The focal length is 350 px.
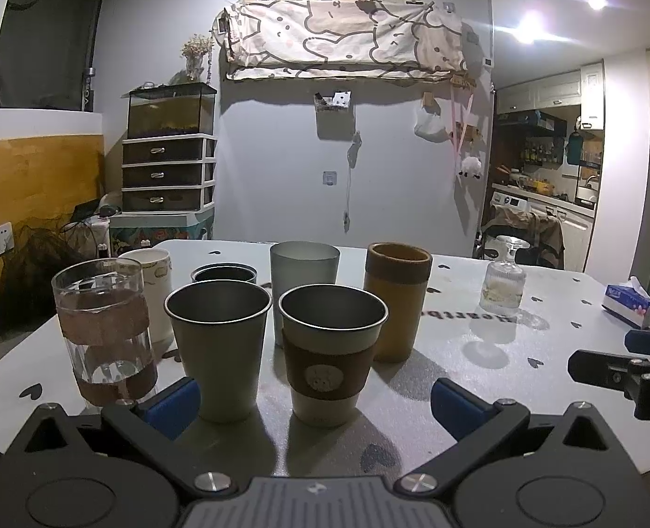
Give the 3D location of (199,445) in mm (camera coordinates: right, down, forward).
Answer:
(-101, 143, 239)

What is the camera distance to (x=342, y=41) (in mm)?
1192

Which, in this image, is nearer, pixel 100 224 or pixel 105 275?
pixel 105 275

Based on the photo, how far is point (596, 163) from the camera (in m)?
1.785

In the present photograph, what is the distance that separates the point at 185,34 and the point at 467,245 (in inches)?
60.76

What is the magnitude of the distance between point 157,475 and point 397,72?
1462mm

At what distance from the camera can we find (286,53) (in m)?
1.198

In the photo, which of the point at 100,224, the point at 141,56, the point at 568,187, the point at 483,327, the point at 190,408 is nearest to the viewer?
the point at 190,408

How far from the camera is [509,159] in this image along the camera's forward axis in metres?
3.298

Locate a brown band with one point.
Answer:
(103,329)

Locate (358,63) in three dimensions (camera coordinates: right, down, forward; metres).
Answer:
(0.135, -0.792, 1.213)

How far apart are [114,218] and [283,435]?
1.171m

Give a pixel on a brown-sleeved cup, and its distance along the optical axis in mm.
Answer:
(330, 355), 243 mm

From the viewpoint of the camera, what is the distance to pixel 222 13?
1147 millimetres

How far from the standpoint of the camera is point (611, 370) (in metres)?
0.133

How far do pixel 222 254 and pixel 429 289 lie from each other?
1.416 feet

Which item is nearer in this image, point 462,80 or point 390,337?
point 390,337

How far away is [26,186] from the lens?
33.35 inches

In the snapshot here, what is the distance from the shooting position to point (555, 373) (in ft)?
1.206

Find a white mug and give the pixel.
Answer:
(150, 285)

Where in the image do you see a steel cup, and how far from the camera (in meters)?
(218, 346), 0.235 meters
